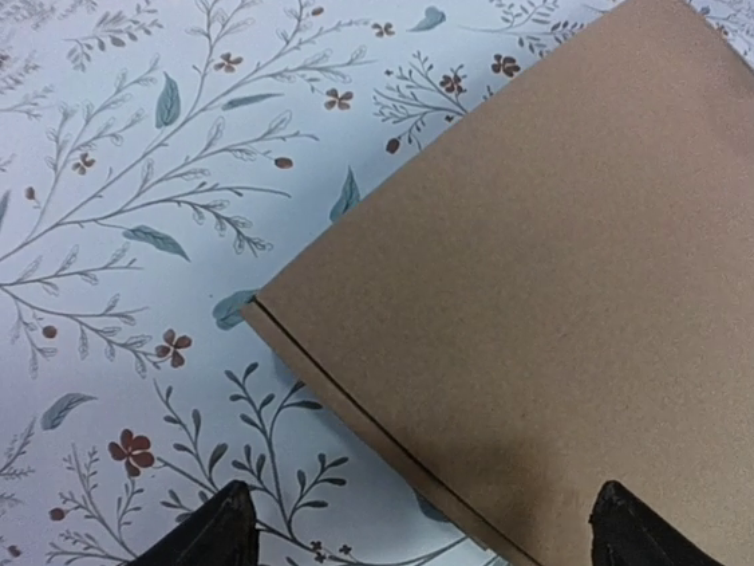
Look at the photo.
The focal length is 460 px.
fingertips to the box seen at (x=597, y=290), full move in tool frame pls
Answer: 5.0 cm to the right; 3.0 cm up; 5.2 cm forward
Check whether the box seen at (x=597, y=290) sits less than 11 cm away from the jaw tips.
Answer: Yes
